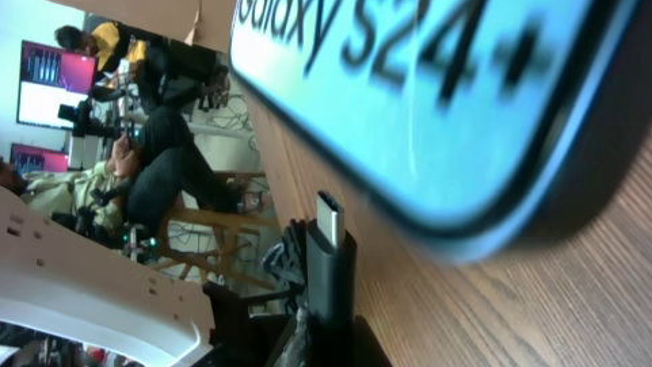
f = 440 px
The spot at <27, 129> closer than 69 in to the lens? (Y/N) N.
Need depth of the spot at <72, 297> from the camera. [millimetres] 305 mm.
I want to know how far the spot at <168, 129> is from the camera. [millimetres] 2091 mm.
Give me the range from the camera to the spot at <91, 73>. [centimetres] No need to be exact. 289 cm.
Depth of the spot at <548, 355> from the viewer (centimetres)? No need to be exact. 27 cm.
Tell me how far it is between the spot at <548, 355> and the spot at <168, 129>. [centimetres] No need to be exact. 205 cm.
